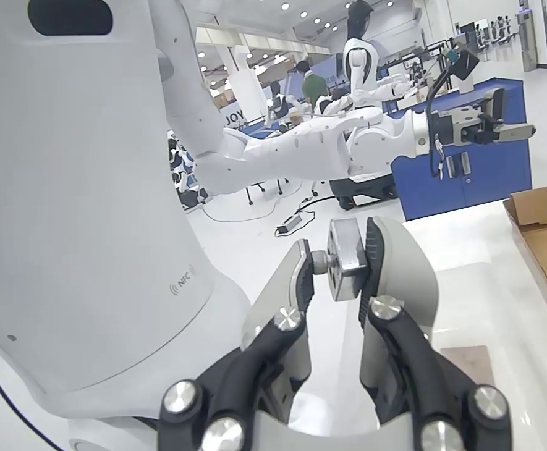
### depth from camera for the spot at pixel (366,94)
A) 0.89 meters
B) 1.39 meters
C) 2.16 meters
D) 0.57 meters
C

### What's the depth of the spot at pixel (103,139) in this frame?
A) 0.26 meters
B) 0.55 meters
A

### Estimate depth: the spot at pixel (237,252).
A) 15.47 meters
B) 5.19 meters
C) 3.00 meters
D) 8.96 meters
C

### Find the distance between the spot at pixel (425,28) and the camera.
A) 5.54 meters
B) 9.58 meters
A

